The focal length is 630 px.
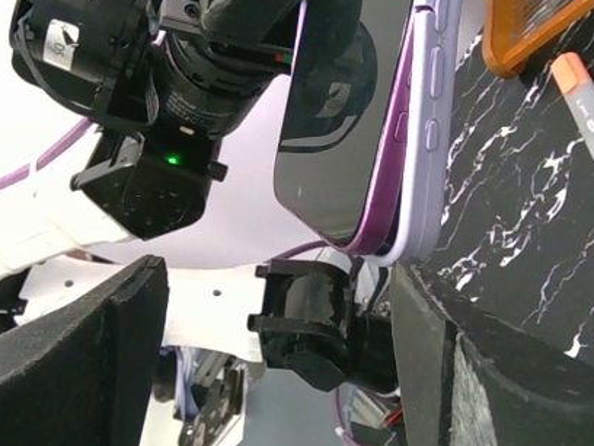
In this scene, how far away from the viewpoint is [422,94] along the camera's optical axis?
13.7cm

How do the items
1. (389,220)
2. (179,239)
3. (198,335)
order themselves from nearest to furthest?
1. (389,220)
2. (198,335)
3. (179,239)

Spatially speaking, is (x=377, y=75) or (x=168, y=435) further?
(x=168, y=435)

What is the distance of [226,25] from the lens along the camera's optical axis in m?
0.207

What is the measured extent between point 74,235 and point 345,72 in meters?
0.289

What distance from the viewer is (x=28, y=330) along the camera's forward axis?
0.325 feet

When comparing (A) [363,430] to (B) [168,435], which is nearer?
(A) [363,430]

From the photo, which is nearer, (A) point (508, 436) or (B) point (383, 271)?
(A) point (508, 436)

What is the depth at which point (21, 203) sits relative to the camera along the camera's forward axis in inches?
15.77

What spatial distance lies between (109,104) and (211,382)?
767 mm

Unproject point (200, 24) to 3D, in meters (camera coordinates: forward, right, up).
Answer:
(0.214, -0.033, 0.068)

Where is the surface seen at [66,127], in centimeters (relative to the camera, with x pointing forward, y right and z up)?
(71.6, -26.2, 10.9)

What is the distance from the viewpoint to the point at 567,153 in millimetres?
464

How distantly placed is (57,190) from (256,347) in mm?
198

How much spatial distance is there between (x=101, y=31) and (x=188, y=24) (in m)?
0.082

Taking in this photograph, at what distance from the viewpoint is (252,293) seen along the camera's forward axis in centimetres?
49.5

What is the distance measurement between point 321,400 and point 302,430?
44mm

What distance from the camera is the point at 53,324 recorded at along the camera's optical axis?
0.101m

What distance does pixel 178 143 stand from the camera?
338mm

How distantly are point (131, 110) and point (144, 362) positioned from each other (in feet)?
0.685

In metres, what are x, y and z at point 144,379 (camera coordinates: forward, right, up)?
(0.130, -0.031, -0.032)

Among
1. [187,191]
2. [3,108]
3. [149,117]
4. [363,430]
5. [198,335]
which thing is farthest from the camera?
[3,108]

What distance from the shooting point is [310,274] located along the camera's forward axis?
0.508 metres
